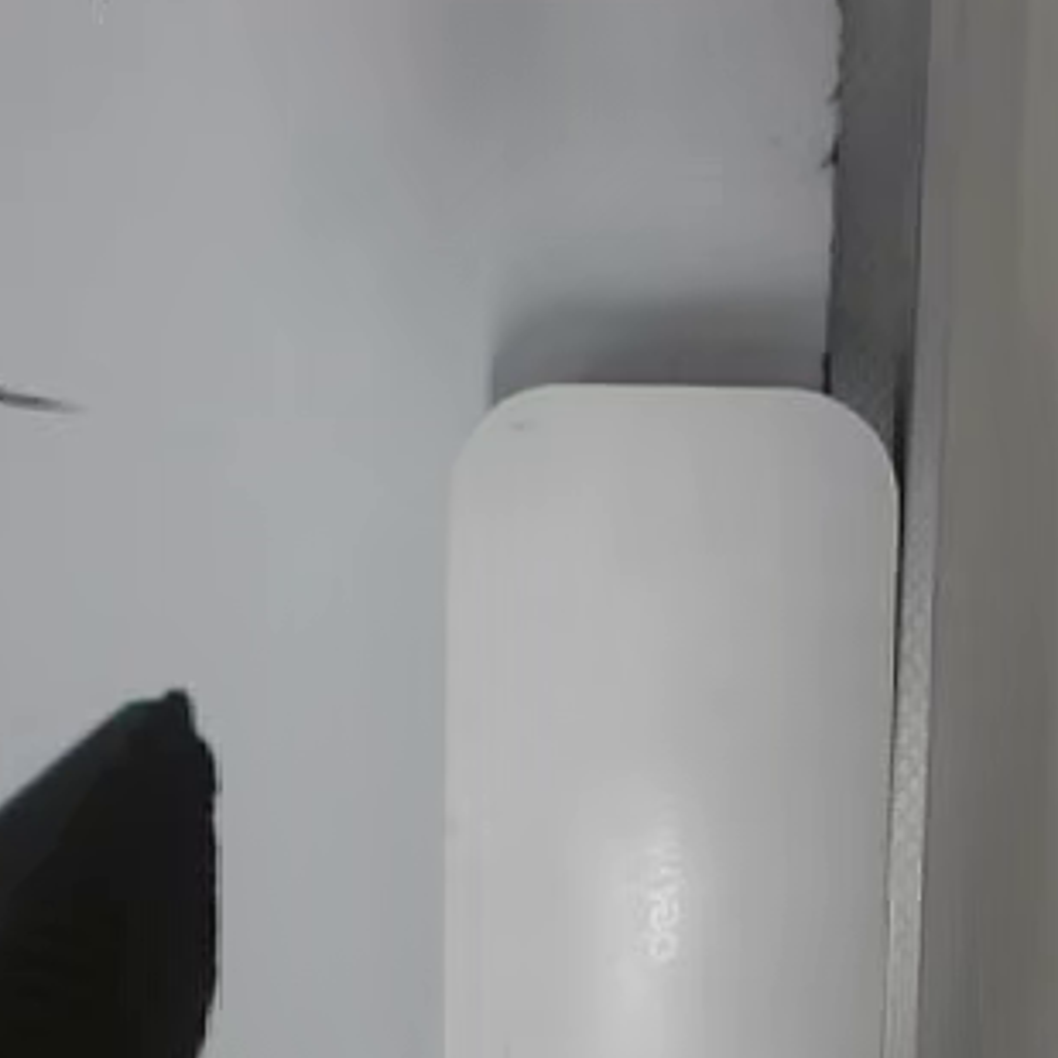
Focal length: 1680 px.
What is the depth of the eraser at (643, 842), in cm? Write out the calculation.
Real span: about 6.4 cm
Opposite edges: (446, 842), (885, 842)
Span in the image = 885 - 446 = 439 px
Distance from the camera = focal length * real span / span in the image = 1680 * 6.4 / 439 = 24.5 cm
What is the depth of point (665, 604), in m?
0.24
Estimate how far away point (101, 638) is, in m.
0.26
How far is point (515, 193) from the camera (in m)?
0.25
